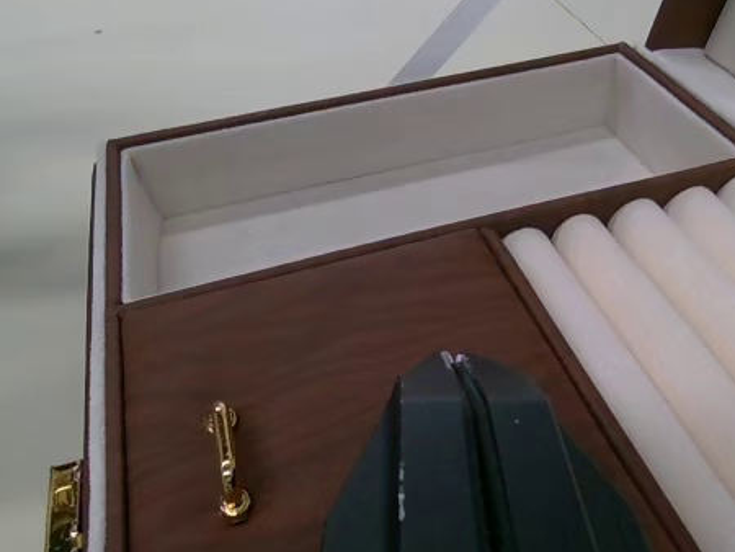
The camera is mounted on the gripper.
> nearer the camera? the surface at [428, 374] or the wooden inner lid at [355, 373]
The surface at [428, 374]
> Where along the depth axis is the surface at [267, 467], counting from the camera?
Roughly 10.4 centimetres
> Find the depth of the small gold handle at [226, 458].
Roughly 10.2 centimetres
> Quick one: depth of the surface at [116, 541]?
Roughly 9.6 centimetres
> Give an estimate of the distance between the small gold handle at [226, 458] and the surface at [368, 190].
Roughly 11.2 centimetres
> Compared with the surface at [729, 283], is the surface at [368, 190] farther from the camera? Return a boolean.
True
